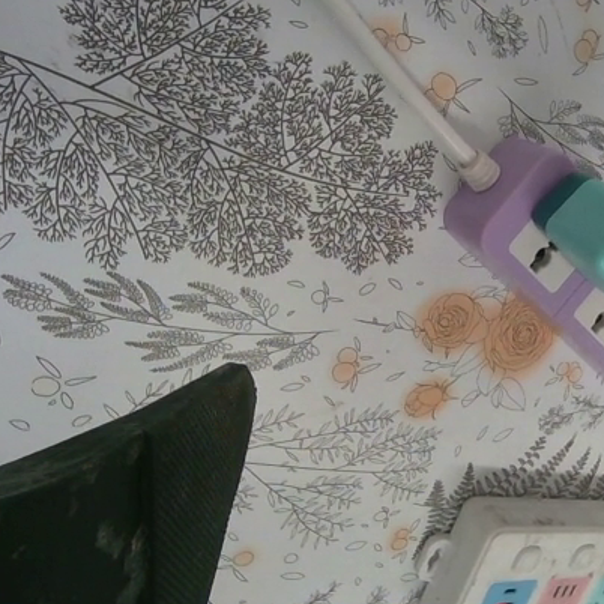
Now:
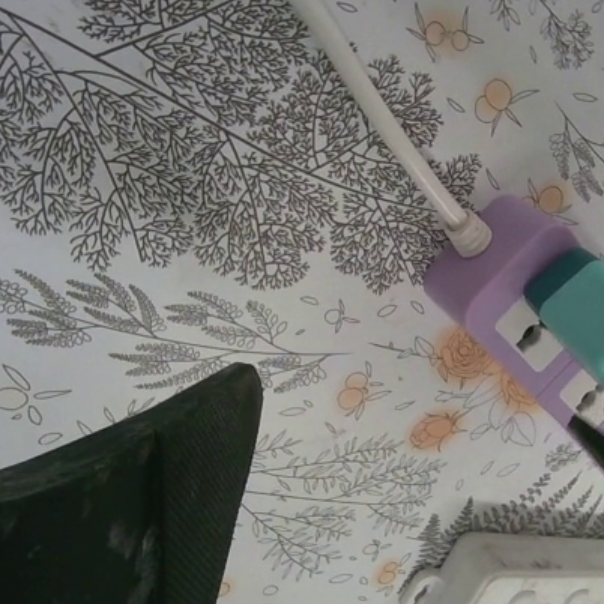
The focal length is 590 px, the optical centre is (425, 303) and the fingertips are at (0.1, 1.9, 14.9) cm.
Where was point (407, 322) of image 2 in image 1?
[388, 298]
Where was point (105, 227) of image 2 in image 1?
[112, 231]
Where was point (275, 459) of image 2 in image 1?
[281, 431]
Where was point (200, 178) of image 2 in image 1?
[188, 182]
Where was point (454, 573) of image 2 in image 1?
[462, 535]
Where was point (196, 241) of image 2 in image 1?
[190, 237]
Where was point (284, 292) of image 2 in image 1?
[273, 277]
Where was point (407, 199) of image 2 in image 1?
[373, 186]
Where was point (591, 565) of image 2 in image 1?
[595, 522]
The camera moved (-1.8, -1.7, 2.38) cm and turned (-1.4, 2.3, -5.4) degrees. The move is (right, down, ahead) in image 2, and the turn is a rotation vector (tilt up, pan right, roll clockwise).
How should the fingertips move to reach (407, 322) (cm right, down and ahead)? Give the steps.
In image 1: (388, 298)
Lens distortion: small
Corrected for the turn = (388, 298) rotated by (1.4, -2.3, 5.4) degrees = (365, 279)
Shift in y = 279 − 322 = -43 px
Pixels from centre = 279 − 303 = -24 px
Depth = (focal length × move down − pixels from centre × move ahead) ÷ shift = (590 × (-1.7) − (-24) × 2.38) ÷ (-43) = (-1003 − (-57.12)) ÷ (-43) = -945.88 ÷ (-43) = 22.0 cm
Right of the camera = (x − centre x) × depth ÷ focal length = (407 − 425) × 22.0 ÷ 590 = -0.7 cm
Down from the camera = (y − centre y) × depth ÷ focal length = (322 − 303) × 22.0 ÷ 590 = 0.7 cm
Offset = (right, down, depth) − fingertips = (-0.7, 0.7, 22.0) − (0.1, 1.9, 14.9) = (-0.8, -1.2, 7.1) cm
Would the fingertips close on that exact spot? no
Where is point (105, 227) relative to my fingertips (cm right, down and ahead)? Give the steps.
In image 1: (112, 231)
Lens distortion: small
Corrected for the turn = (112, 231) rotated by (1.4, -2.3, 5.4) degrees = (89, 183)
Shift in y = 183 − 227 = -44 px
Pixels from centre = 183 − 303 = -120 px
Depth = (focal length × move down − pixels from centre × move ahead) ÷ shift = (590 × (-1.7) − (-120) × 2.38) ÷ (-44) = (-1003 − (-285.6)) ÷ (-44) = -717.4 ÷ (-44) = 16.3 cm
Right of the camera = (x − centre x) × depth ÷ focal length = (105 − 425) × 16.3 ÷ 590 = -8.8 cm
Down from the camera = (y − centre y) × depth ÷ focal length = (227 − 303) × 16.3 ÷ 590 = -2.1 cm
Offset = (right, down, depth) − fingertips = (-8.8, -2.1, 16.3) − (0.1, 1.9, 14.9) = (-8.9, -4.0, 1.4) cm
Would the fingertips close on that exact spot? no
